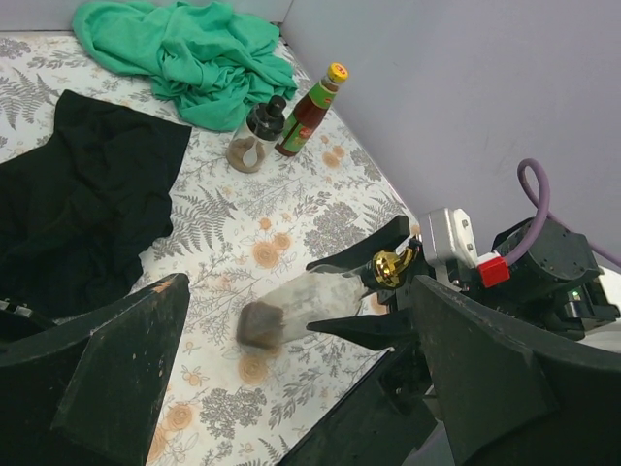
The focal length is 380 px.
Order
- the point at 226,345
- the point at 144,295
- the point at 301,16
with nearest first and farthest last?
the point at 144,295
the point at 226,345
the point at 301,16

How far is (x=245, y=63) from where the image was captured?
0.666m

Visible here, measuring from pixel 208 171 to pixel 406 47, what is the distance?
1.535ft

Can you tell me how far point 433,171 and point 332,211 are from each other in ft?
0.833

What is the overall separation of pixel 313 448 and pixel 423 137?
61.0cm

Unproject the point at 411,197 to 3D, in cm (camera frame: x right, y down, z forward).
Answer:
(24.3, -8.7, 85.0)

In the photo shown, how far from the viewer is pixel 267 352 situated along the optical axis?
1.696 feet

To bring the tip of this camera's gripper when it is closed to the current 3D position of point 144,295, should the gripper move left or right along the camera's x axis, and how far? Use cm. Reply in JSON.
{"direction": "left", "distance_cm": 4.7}

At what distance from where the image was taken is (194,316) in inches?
19.37

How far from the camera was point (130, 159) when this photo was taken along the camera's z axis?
486mm

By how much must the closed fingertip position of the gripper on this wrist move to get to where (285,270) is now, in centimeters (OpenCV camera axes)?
(-2.5, 3.5, 44.5)

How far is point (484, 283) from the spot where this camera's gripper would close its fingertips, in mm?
183

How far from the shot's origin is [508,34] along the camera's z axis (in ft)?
2.056

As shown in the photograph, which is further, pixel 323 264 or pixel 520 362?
pixel 323 264

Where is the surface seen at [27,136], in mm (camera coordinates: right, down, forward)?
(-362, -132, 495)

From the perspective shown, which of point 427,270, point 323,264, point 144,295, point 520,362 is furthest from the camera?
point 323,264

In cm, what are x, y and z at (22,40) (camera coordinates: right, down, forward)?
(-41.6, -29.1, 55.8)

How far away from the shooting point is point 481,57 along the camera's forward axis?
664 millimetres

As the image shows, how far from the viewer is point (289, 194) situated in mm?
672

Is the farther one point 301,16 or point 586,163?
point 301,16

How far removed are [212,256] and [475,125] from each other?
1.765ft

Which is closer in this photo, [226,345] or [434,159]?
[226,345]

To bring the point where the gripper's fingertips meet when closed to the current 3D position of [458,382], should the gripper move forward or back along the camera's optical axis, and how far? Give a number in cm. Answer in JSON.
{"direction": "back", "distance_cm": 4.4}

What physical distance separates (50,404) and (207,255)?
478mm

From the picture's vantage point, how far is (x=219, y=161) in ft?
2.069

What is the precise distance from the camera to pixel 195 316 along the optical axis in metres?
0.493

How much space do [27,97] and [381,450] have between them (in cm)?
69.7
